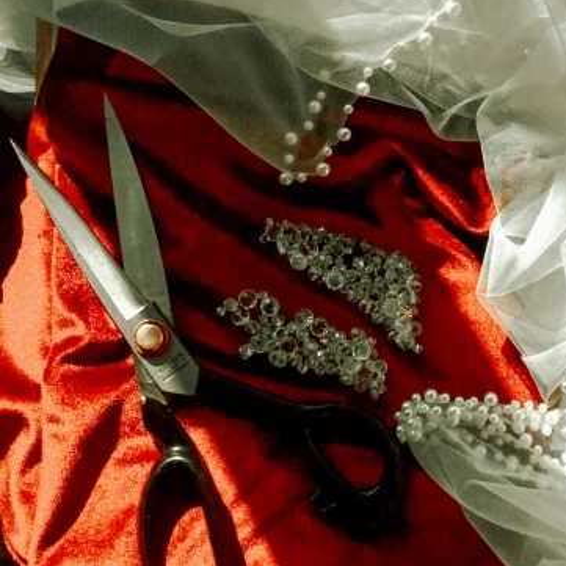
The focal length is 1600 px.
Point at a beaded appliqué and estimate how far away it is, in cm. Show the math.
Location: (306, 342)
Edge pixels: (221, 304), (384, 377)
Size in pixels = sqrt((384 - 221)^2 + (377 - 304)^2) = 179 px
Physical size: about 8.1 cm
Depth = focal length * physical size / size in pixels = 1600 * 8.1 / 179 = 72.4 cm
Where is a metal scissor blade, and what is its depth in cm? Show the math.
Location: (113, 287)
Edge pixels: (13, 143), (192, 394)
Size in pixels = sqrt((192 - 13)^2 + (394 - 143)^2) = 308 px
Physical size: about 13.4 cm
Depth = focal length * physical size / size in pixels = 1600 * 13.4 / 308 = 69.6 cm
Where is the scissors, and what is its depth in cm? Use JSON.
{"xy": [215, 391], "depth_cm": 70.0}
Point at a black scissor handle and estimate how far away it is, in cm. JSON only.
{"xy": [163, 526], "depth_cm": 69.4}
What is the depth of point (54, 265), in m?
0.720
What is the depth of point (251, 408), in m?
0.703
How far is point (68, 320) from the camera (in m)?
0.715
